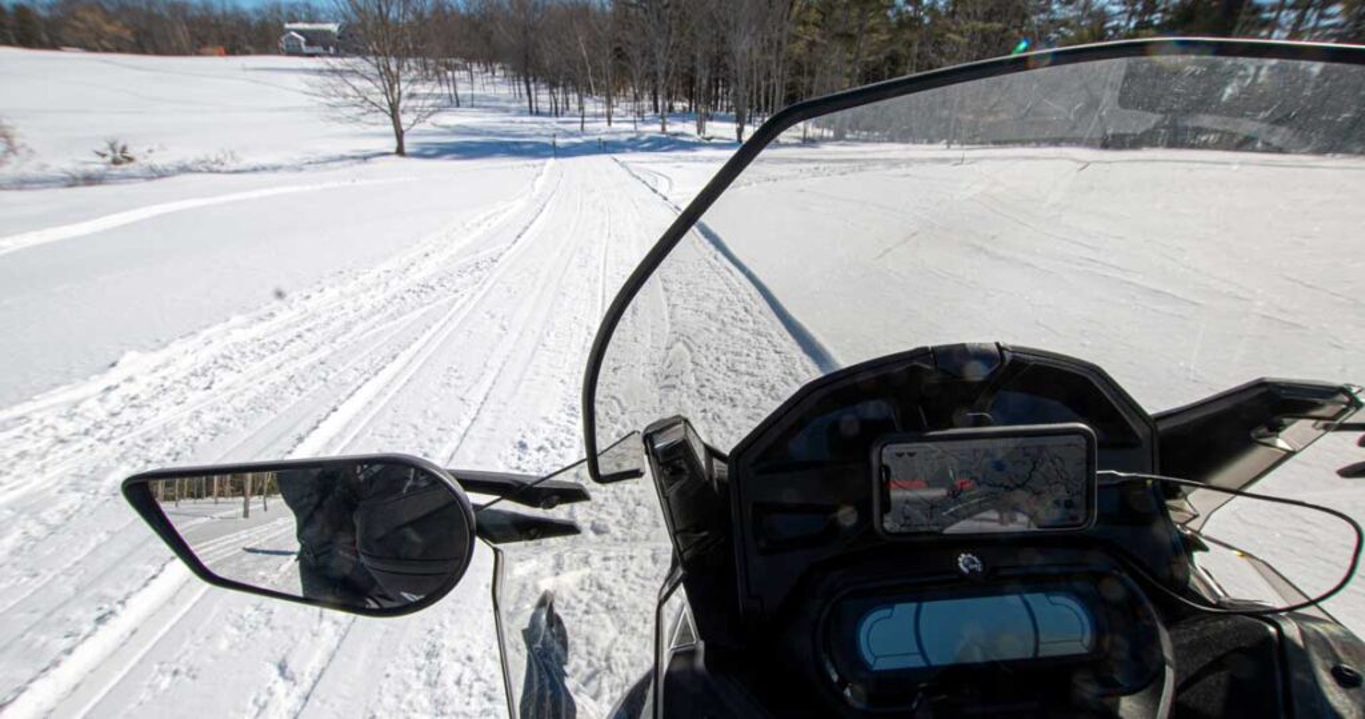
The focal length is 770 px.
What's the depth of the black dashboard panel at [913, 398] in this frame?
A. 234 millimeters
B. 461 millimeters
B.
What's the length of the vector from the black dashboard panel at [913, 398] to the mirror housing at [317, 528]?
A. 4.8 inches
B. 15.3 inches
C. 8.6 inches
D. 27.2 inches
B.
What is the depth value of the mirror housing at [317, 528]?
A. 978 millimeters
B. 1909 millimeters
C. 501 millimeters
C.
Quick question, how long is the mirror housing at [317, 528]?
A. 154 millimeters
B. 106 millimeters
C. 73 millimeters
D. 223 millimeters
D.
